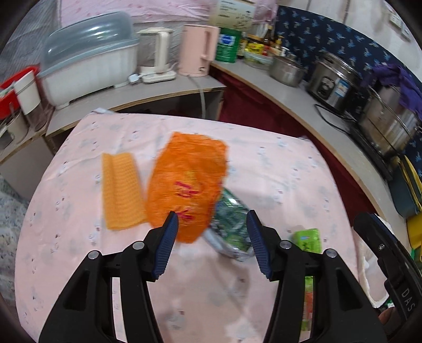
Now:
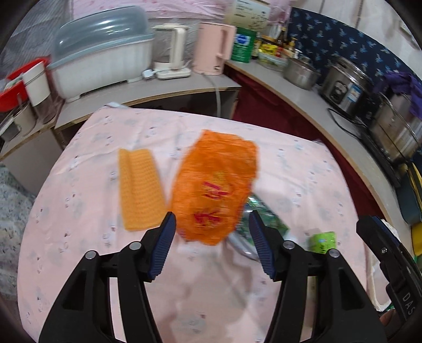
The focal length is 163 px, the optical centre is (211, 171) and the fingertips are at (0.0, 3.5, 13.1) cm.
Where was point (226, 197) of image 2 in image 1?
[197, 196]
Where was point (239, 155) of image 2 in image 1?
[208, 154]
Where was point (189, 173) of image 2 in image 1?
[161, 174]
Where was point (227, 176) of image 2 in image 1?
[197, 175]
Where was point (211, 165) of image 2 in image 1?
[182, 165]
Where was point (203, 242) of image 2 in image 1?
[179, 240]
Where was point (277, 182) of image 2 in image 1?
[257, 180]
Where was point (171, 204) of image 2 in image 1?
[147, 204]
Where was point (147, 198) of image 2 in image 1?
[128, 199]
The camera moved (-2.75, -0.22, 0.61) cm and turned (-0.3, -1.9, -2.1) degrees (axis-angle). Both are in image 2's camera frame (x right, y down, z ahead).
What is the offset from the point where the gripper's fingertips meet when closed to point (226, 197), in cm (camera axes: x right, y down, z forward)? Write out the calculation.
Same point in image 1: (197, 196)
Lens distortion: small
Corrected for the turn = (197, 196) rotated by (0.3, 1.9, 2.1) degrees = (202, 195)
Shift in x = 202 − 226 = -24 px
Pixels from centre = 202 − 211 = -9 px
Depth = (focal length × move right − pixels from centre × move ahead) ÷ shift = (163 × (-2.75) − (-9) × 0.61) ÷ (-24) = (-448.25 − (-5.49)) ÷ (-24) = -442.76 ÷ (-24) = 18.4 cm
Right of the camera = (x − centre x) × depth ÷ focal length = (226 − 211) × 18.4 ÷ 163 = 1.7 cm
Down from the camera = (y − centre y) × depth ÷ focal length = (197 − 171) × 18.4 ÷ 163 = 2.9 cm
From the fingertips = (right, down, depth) − fingertips = (1.7, 2.9, 18.4) − (0.0, 3.5, 13.1) = (1.7, -0.6, 5.3) cm
Between the fingers? no
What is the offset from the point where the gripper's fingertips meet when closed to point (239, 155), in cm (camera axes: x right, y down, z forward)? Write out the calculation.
Same point in image 1: (208, 154)
Lens distortion: small
Corrected for the turn = (208, 154) rotated by (0.3, 1.9, 2.1) degrees = (214, 153)
Shift in x = 214 − 239 = -25 px
Pixels from centre = 214 − 211 = 3 px
Depth = (focal length × move right − pixels from centre × move ahead) ÷ shift = (163 × (-2.75) − 3 × 0.61) ÷ (-25) = (-448.25 − 1.83) ÷ (-25) = -450.08 ÷ (-25) = 18.0 cm
Right of the camera = (x − centre x) × depth ÷ focal length = (239 − 211) × 18.0 ÷ 163 = 3.1 cm
Down from the camera = (y − centre y) × depth ÷ focal length = (155 − 171) × 18.0 ÷ 163 = -1.8 cm
From the fingertips = (right, down, depth) − fingertips = (3.1, -1.8, 18.0) − (0.0, 3.5, 13.1) = (3.1, -5.3, 4.9) cm
Between the fingers? no
